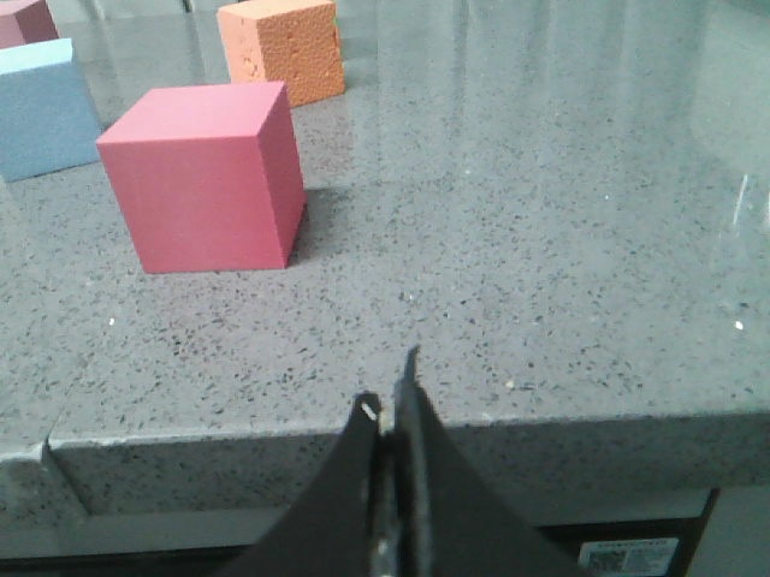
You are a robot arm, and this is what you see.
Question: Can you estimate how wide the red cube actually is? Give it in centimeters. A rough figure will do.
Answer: Approximately 8 cm.

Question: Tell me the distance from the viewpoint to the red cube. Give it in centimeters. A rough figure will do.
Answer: Approximately 23 cm.

